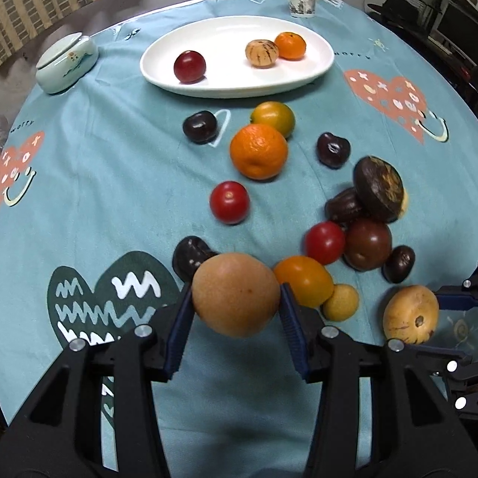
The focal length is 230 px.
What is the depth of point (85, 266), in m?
0.169
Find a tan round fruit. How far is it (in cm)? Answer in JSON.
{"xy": [234, 288], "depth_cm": 10.0}
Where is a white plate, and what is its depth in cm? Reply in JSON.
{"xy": [222, 40], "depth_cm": 27.1}
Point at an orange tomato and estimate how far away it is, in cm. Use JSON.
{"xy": [309, 279], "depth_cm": 13.3}
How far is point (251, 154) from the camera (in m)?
0.161
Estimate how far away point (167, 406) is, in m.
0.130
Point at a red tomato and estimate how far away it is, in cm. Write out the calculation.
Location: (230, 202)
Opposite edges: (229, 181), (229, 224)
Apparent span = 224 - 181 = 43 px
True span ~ 3.1 cm
Distance = focal length * true span / apparent span = 230 * 3.1 / 43 = 16.6 cm
